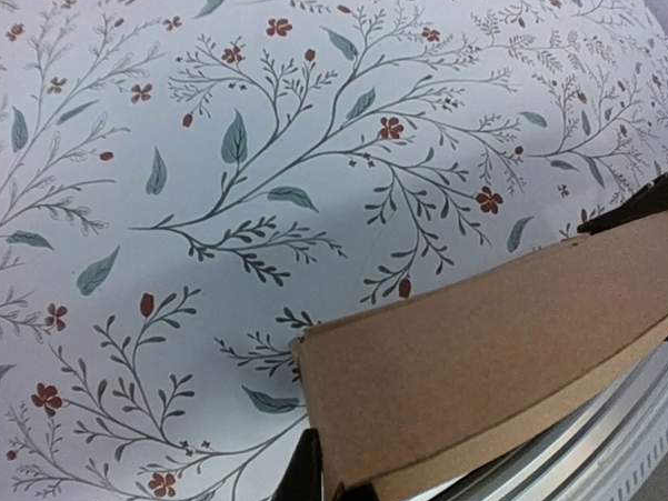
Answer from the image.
1. Please give distance of pixel [272, 422] from pixel [272, 122]. I need it in cm. A rough figure will do. Don't use digits.
Sixteen centimetres
2. I'd like the distance from the camera to pixel [272, 122]. I need it in cm. A rough figure will do. Don't use digits.
Twenty centimetres
3. Of pixel [481, 59] and pixel [272, 422], which is a longer way from the camera?
Pixel [481, 59]
4. Is pixel [380, 478] nearer than 5 centimetres to the camera or not? (Y/N)
N
5. depth of pixel [551, 169]
I need it in cm. A rough figure will do. Don't use digits.
Twenty-three centimetres
6. depth of pixel [259, 124]
I need it in cm. A rough figure will do. Don't use digits.
Twenty centimetres
